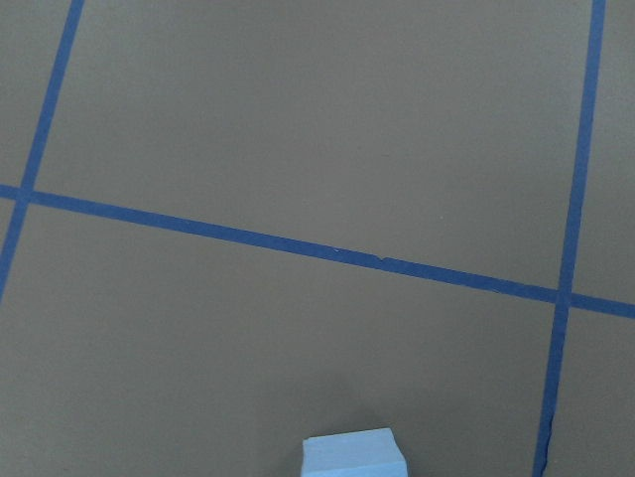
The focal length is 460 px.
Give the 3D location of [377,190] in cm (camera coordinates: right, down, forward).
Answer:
(4.5, -3.7, 34.3)

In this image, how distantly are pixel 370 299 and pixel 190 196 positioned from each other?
154mm

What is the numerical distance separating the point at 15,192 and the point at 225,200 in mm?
159

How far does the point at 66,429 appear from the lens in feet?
1.071

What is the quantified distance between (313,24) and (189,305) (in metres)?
0.234

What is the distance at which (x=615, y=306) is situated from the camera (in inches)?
13.07

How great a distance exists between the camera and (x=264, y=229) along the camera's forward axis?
340 millimetres

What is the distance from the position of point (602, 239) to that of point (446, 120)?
0.471 feet

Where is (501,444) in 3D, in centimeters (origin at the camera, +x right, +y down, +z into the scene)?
(12.9, 14.3, 32.3)

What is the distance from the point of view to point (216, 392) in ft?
1.077

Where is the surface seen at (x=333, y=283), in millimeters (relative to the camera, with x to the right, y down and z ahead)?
(12, 31, 336)

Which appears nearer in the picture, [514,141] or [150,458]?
[150,458]

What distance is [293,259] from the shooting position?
338mm

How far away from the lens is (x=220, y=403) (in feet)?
1.074

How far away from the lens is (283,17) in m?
0.357

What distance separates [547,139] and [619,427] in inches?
8.38

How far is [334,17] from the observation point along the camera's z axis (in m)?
0.357

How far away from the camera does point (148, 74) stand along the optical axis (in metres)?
0.353

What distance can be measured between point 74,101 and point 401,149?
0.251 metres

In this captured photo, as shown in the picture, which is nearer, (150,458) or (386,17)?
(150,458)
